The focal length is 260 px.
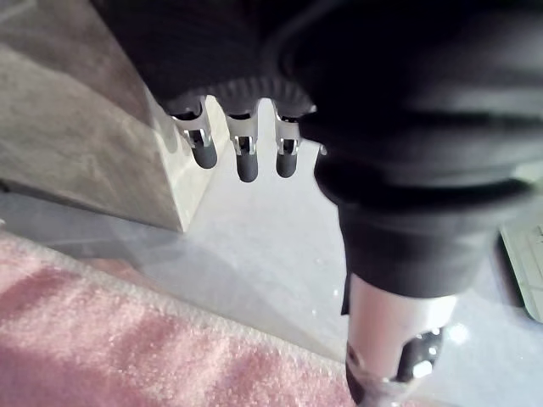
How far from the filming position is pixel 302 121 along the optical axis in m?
0.07

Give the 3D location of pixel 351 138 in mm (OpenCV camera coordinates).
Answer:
(18, -18, 64)

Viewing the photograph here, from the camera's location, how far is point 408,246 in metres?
0.07

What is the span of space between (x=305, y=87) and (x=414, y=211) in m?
0.04

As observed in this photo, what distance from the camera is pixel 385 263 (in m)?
0.07

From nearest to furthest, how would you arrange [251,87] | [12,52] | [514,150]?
[514,150], [251,87], [12,52]

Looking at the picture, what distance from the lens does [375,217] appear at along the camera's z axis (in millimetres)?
67

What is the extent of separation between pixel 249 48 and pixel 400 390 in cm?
11.9

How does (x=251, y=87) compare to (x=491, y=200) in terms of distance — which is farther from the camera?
(x=251, y=87)

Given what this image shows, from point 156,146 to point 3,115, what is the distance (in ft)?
0.33

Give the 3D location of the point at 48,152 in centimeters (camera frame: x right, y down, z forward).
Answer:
(-15.5, -4.0, 17.2)

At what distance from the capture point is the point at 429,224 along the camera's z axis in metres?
0.06

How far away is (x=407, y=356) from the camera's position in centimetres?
8.5

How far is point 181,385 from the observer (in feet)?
0.48

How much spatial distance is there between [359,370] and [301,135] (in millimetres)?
86

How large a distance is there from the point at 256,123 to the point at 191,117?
39 millimetres

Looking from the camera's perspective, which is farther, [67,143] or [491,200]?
[67,143]

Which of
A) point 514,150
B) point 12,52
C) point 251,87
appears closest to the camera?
point 514,150

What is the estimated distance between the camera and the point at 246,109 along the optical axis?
10.6cm

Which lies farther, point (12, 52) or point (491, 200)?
point (12, 52)

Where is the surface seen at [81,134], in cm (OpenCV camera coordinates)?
(-11.6, -4.6, 15.1)

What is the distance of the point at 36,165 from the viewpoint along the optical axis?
188 mm
